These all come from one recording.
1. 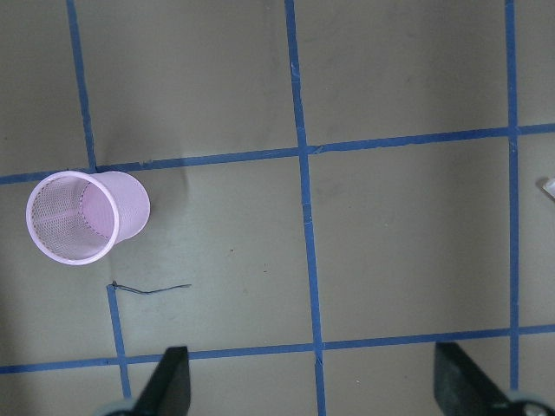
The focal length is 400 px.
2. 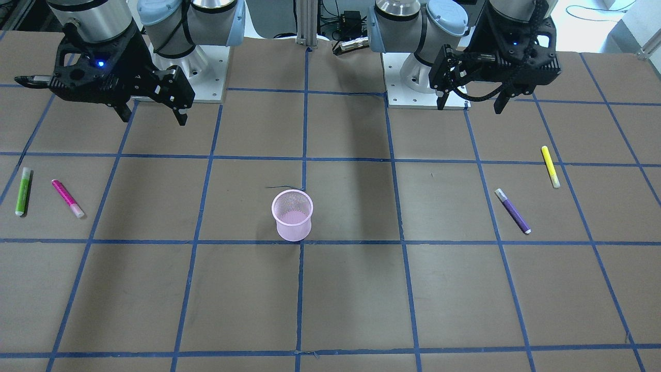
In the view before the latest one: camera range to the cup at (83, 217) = 18.4 in
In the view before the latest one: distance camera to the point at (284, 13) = 17.5 in
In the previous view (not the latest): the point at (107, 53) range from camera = 18.0 in
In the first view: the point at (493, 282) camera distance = 18.9 in
